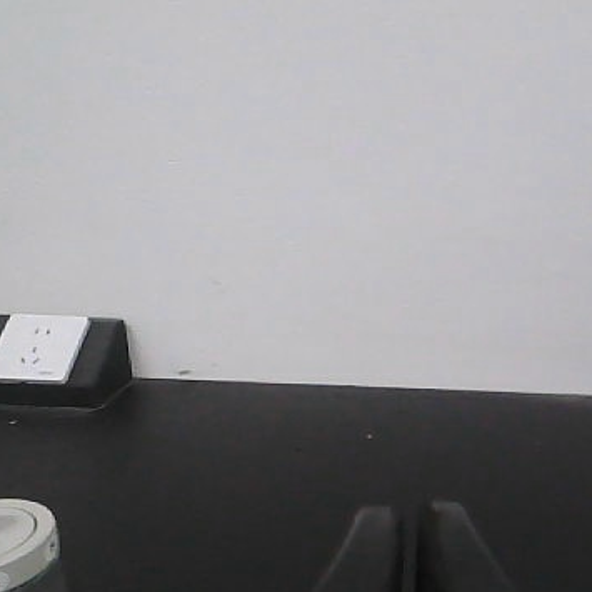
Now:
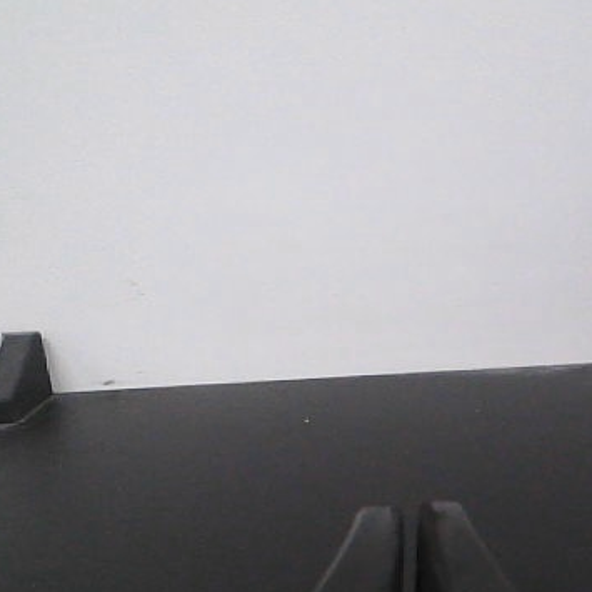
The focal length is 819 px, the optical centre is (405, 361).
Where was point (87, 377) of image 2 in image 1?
[165, 365]
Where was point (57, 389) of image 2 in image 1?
[137, 375]
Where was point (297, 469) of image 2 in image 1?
[358, 490]
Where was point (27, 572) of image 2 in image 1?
[104, 576]
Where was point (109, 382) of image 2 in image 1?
[185, 372]
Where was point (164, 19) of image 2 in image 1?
[266, 30]
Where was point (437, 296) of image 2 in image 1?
[508, 318]
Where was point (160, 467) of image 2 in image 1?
[229, 473]
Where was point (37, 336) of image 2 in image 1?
[121, 324]
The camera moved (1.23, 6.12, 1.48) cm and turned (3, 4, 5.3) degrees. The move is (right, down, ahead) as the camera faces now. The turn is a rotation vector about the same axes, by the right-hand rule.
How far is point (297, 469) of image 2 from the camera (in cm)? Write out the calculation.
In image 1: (358, 490)
Lens distortion: small
With the camera's turn undone = (358, 490) rotated by (-3, -4, -5.3) degrees = (314, 542)
Disparity in y = 542 − 469 = 73 px
Pixels from centre = 542 − 361 = 181 px
Depth = (focal length × move down − pixels from centre × move ahead) ÷ disparity = (819 × 6.12 − 181 × 1.48) ÷ 73 = (5012.28 − 267.88) ÷ 73 = 4744.4 ÷ 73 = 65.0 cm
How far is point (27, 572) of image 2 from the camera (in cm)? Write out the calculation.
In image 1: (104, 576)
Lens distortion: small
With the camera's turn undone = (104, 576) rotated by (-3, -4, -5.3) degrees = (56, 660)
Disparity in y = 660 − 572 = 88 px
Pixels from centre = 660 − 361 = 299 px
Depth = (focal length × move down − pixels from centre × move ahead) ÷ disparity = (819 × 6.12 − 299 × 1.48) ÷ 88 = (5012.28 − 442.52) ÷ 88 = 4569.76 ÷ 88 = 51.9 cm
